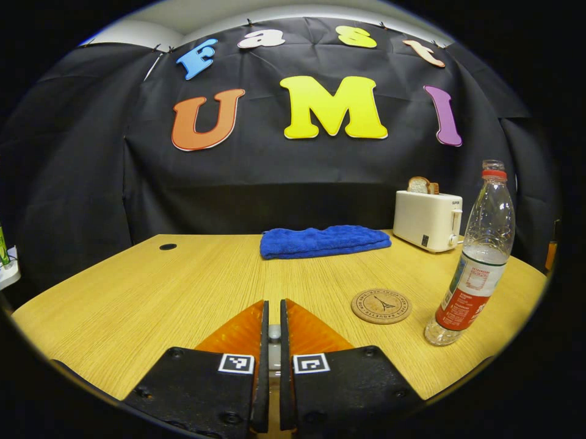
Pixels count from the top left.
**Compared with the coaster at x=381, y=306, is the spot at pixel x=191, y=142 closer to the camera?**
No.

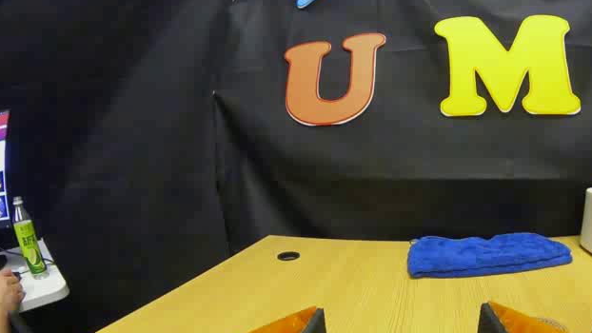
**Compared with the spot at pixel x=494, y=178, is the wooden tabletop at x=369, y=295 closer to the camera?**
Yes.

